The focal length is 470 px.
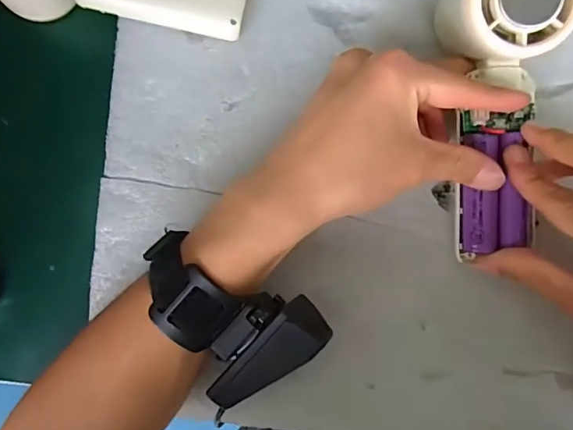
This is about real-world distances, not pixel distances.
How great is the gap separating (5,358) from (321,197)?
0.24 m

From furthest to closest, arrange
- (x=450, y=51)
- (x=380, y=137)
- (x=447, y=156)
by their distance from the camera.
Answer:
(x=450, y=51) > (x=447, y=156) > (x=380, y=137)

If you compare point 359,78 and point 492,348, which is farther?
point 492,348

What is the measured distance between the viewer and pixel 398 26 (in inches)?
11.23

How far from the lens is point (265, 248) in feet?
0.73

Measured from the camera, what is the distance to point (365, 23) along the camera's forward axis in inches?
11.34

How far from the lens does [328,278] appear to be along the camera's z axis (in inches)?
11.19

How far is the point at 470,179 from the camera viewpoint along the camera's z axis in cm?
25.5

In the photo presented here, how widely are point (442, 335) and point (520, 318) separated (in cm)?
4.4

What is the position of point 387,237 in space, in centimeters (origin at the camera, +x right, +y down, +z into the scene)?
(5.9, 1.3, 28.5)

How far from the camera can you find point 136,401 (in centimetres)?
23.7

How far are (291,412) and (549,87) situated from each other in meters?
0.25

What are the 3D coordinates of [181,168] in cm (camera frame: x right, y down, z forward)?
(-6.5, -2.9, 28.6)

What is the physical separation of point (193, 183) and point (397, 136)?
0.13 meters

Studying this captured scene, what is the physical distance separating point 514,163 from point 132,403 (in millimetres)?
232

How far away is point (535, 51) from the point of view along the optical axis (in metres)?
0.24

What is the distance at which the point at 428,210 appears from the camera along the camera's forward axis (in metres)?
0.29

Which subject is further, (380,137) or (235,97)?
(235,97)

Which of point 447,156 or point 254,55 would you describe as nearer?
point 447,156

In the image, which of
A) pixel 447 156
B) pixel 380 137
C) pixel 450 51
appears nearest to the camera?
pixel 380 137

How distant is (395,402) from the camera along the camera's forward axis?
0.938 ft

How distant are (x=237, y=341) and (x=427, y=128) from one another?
0.529 ft

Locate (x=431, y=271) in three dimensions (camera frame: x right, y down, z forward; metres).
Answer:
(0.085, 0.033, 0.287)
